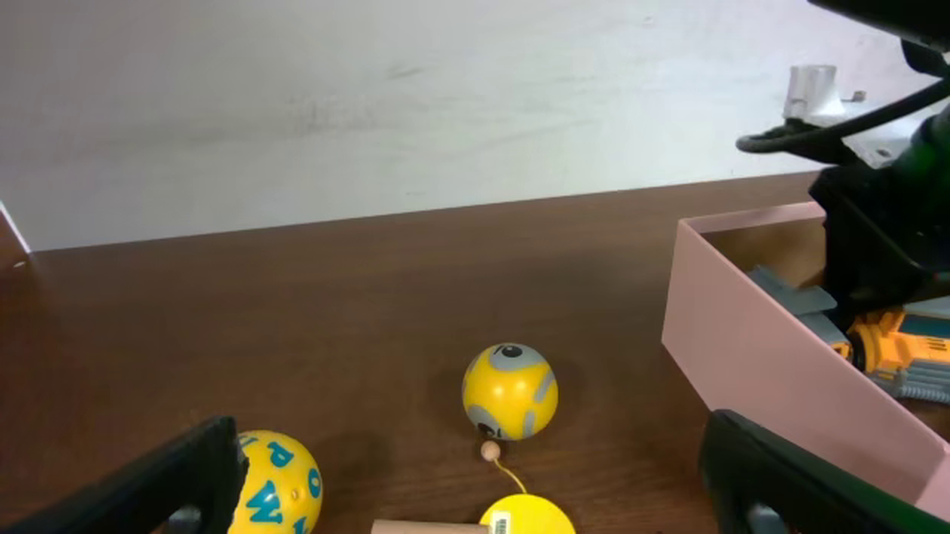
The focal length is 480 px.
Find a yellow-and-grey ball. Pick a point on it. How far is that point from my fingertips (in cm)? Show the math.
Where the fingertips would meet: at (472, 438), depth ≈ 9.5 cm
Yellow-and-grey ball: at (509, 384), depth ≈ 26.8 cm
Forward = object depth - fingertip depth = 26.8 - 9.5 = 17.3 cm
Right of the fingertips ≈ 1.9 cm
Down from the fingertips ≈ 3.1 cm
Straight-line distance = √(forward² + right² + down²) = √(17.3² + 1.9² + 3.1²) = 17.7 cm
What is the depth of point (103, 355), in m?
0.41
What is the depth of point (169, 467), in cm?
7.4
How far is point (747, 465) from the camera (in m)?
0.08
